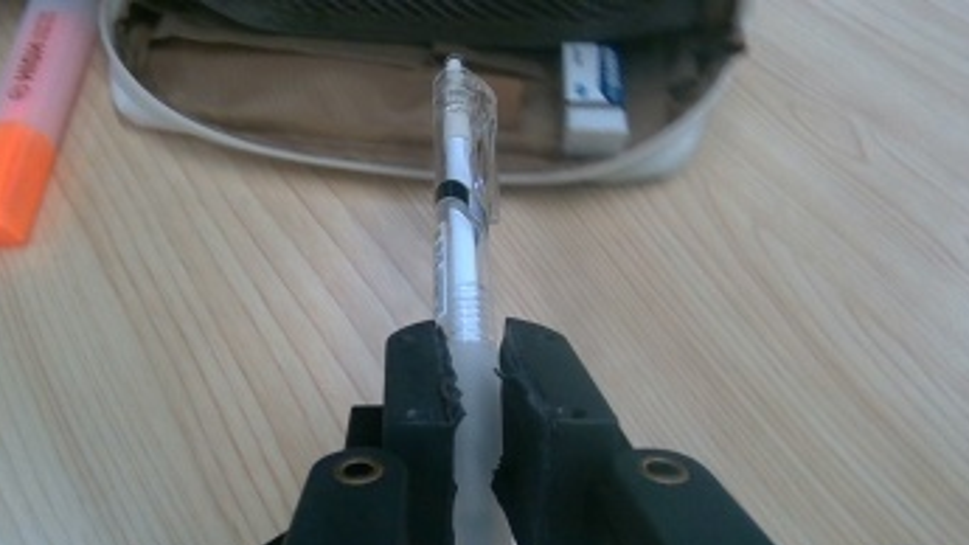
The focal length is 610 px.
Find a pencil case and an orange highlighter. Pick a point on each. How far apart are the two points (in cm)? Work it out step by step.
Pencil case: at (296, 96), depth ≈ 21.4 cm
Orange highlighter: at (7, 161), depth ≈ 19.3 cm
Gap in the image plane ≈ 9.3 cm
Depth gap = 21.4 − 19.3 = 2.1 cm
Total distance = √(gap in the image plane² + depth gap²) = √(9.3² + 2.1²) = 9.5 cm
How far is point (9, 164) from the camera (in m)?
0.193
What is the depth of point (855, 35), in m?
0.231
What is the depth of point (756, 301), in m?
0.177
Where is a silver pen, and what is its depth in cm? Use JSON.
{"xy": [464, 105], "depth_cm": 12.6}
